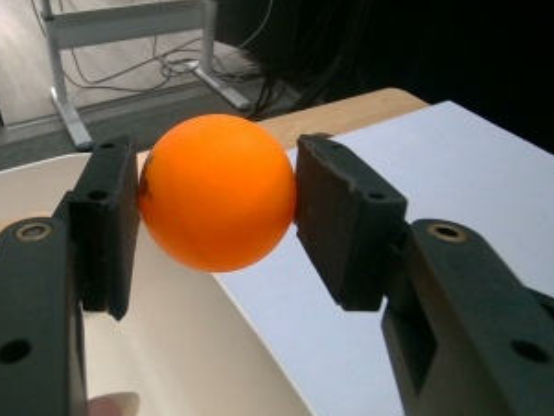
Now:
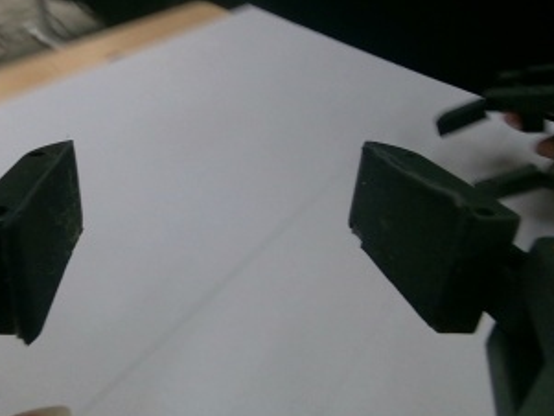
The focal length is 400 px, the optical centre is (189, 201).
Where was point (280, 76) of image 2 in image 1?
[484, 184]
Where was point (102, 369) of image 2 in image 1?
out of view
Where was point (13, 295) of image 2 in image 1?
on the gripper
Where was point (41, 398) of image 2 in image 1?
out of view
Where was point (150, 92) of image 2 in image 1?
hidden
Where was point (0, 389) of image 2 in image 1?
out of view
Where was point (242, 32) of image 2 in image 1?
[441, 128]
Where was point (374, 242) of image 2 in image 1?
on the gripper
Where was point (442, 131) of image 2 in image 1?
out of view
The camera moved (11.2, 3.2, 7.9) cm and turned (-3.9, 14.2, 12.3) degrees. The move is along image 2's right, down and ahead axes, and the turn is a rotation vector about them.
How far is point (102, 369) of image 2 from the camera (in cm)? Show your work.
Same point in image 1: out of view, so can't triangulate
Depth by eye ≈ 22.6 cm
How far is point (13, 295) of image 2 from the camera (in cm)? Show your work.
Same point in image 1: it moves with the camera, so can't triangulate
Depth by eye ≈ 7.8 cm
